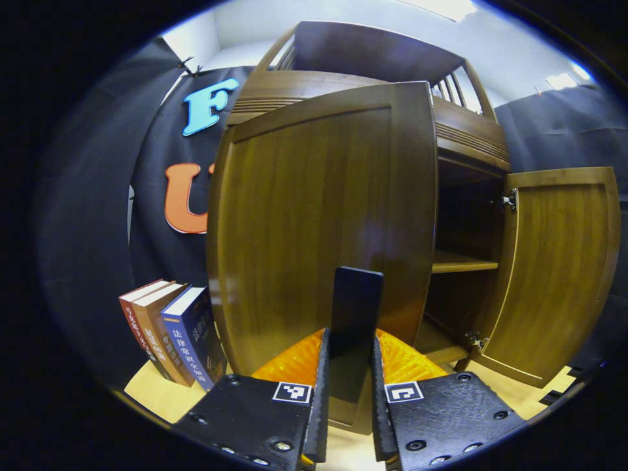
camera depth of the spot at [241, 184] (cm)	22
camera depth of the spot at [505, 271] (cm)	27
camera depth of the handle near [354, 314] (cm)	11
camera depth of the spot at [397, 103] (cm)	12
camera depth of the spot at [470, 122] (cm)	26
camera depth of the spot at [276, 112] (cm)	19
